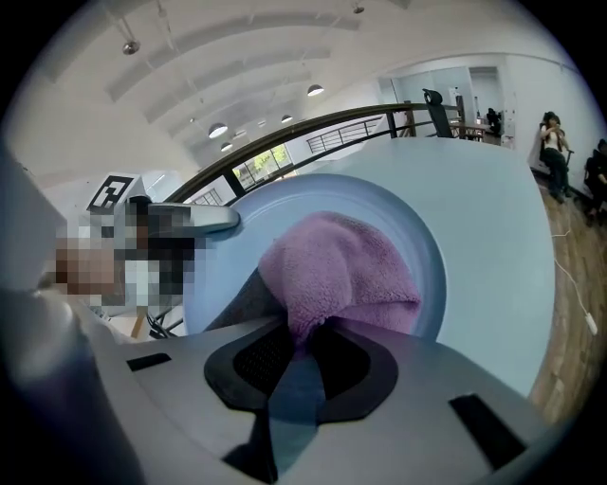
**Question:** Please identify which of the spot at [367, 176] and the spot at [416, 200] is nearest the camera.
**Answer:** The spot at [416, 200]

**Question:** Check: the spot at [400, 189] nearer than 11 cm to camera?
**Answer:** No

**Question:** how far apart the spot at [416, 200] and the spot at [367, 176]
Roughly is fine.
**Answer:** 11 cm

